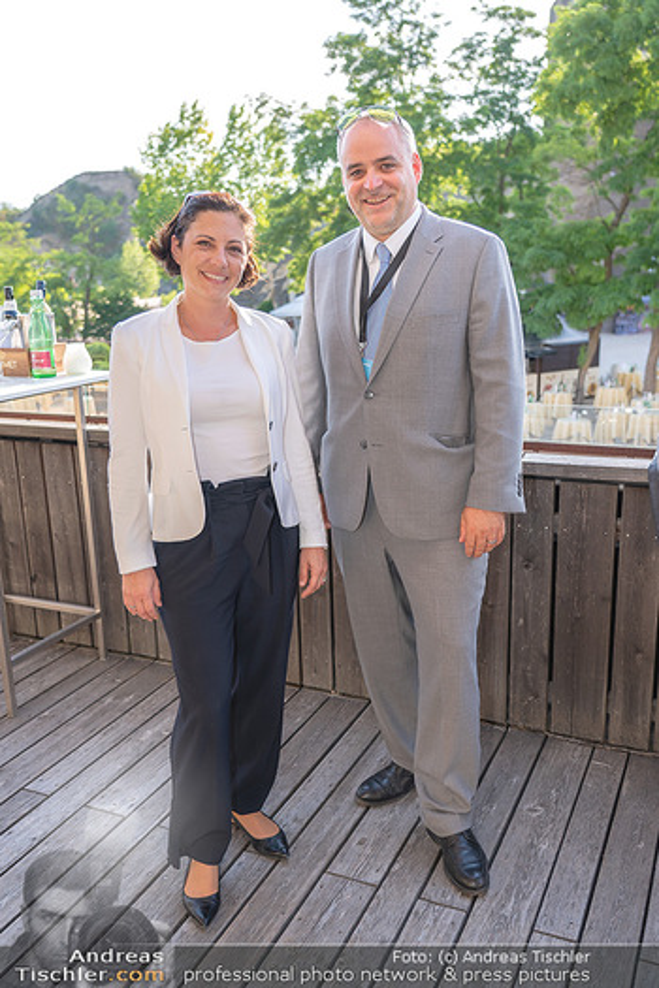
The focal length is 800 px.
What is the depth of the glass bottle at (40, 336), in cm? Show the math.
Opposite edges: (39, 282), (42, 378)
Real size ≈ 33.7 cm
Size in the image = √((42 − 39)² + (378 − 282)²) = 96 px
Distance = focal length × real size / size in the image = 800 × 33.7 / 96 = 280.8 cm
